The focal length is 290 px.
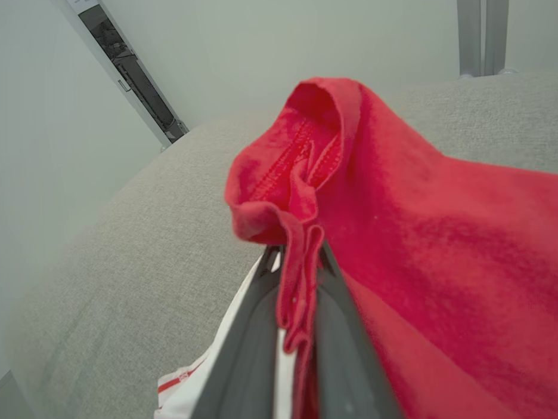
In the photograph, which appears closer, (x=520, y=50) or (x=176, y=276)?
(x=176, y=276)

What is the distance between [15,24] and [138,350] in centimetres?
82.9

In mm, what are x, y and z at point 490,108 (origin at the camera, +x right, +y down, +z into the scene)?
(191, -91, 256)

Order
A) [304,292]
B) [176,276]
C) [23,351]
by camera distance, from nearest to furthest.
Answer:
1. [304,292]
2. [176,276]
3. [23,351]

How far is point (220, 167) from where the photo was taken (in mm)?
377

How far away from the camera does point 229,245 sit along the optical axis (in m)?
0.261

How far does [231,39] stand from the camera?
2.570 ft

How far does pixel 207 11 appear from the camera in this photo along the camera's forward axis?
756 mm

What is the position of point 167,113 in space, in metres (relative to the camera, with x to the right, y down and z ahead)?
(-0.447, -0.387, 1.176)

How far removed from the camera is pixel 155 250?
12.00 inches

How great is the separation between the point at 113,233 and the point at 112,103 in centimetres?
61.8

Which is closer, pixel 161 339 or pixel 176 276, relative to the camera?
pixel 161 339

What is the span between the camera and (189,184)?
380 mm

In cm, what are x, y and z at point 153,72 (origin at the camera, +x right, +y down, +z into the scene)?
(-45.1, -49.1, 104.6)

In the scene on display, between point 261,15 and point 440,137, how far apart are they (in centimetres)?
62.5

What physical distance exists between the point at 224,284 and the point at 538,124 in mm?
275

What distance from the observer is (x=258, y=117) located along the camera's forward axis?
460 mm

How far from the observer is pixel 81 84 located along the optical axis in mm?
763

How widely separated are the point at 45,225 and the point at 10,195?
106 millimetres

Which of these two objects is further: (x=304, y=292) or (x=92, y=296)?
(x=92, y=296)

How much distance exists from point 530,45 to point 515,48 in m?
0.021

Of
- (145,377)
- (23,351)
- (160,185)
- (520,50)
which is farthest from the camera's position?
(520,50)

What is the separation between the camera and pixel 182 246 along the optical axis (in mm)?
289
